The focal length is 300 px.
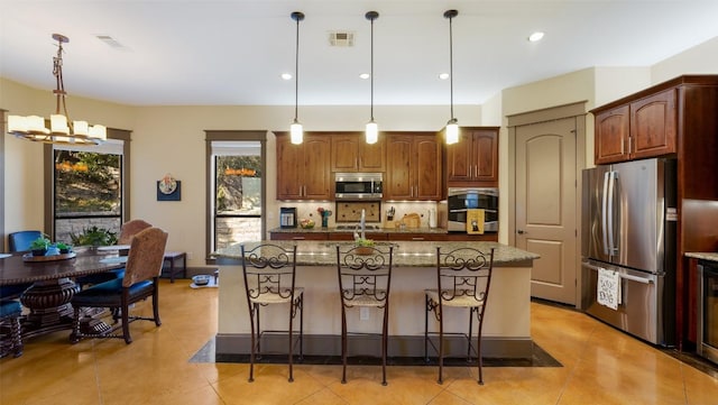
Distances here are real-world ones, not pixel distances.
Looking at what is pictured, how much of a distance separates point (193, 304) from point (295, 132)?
294cm

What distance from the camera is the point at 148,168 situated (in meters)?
5.43

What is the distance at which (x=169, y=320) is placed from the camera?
355cm

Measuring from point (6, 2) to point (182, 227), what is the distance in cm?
357

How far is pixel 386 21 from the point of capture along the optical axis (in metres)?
2.90

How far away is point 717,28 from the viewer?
9.95ft

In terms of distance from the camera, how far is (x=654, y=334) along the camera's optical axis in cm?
295

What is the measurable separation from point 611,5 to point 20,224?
25.2 ft

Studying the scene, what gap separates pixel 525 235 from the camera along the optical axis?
4352 mm

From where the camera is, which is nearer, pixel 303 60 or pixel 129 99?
pixel 303 60

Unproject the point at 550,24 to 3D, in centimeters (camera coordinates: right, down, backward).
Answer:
(187, -174, -294)

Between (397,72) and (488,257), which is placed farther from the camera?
(397,72)

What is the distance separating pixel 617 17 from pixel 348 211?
405cm

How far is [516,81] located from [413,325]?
12.1ft

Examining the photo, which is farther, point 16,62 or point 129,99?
point 129,99

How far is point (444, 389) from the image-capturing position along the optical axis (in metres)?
2.28

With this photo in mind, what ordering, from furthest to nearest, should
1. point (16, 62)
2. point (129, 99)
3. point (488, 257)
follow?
point (129, 99)
point (16, 62)
point (488, 257)

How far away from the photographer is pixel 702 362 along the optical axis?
8.73 ft

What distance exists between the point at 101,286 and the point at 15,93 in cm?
347

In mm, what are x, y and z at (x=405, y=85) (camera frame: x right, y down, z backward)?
(694, -1739, -4473)

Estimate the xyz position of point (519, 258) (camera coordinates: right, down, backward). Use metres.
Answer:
(1.36, 0.47, -2.53)

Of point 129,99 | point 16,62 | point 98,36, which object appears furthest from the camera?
point 129,99

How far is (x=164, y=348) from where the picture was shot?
2.90 meters
